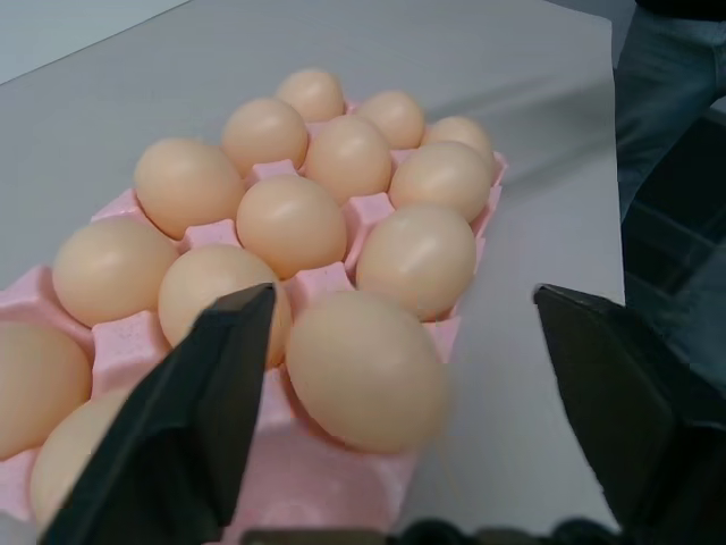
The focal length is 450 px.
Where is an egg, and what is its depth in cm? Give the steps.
Position in the image: (365, 369)
Opposite edges: (306, 310), (430, 434)
Apparent size = √((430 - 306)² + (434 - 310)²) = 175 px
True size ≈ 4.8 cm
Depth = focal length × true size / apparent size = 450 × 4.8 / 175 = 12.3 cm
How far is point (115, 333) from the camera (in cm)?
13.0
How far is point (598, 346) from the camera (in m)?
0.08
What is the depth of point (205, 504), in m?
0.07
